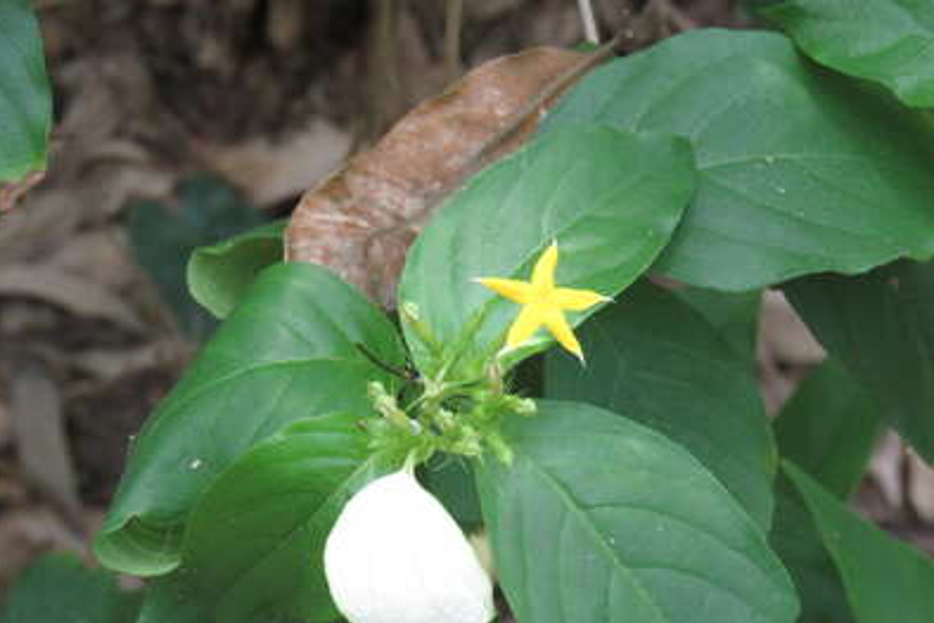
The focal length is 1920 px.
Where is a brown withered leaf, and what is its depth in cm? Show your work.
Location: (425, 167)
Edges: (311, 261), (600, 53)
Apparent size = √((600 − 311)² + (261 − 53)²) = 356 px
True size ≈ 10.0 cm
Depth = focal length × true size / apparent size = 1920 × 10.0 / 356 = 53.9 cm
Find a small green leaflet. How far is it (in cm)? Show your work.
Location: (245, 403)
Edges: (96, 553), (354, 290)
Apparent size = √((354 − 96)² + (553 − 290)²) = 368 px
True size ≈ 8.8 cm
Depth = focal length × true size / apparent size = 1920 × 8.8 / 368 = 45.9 cm
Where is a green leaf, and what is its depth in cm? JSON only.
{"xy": [783, 159], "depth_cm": 50.3}
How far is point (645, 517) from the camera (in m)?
0.45
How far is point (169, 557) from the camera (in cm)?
47.2
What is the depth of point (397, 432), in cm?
44.7
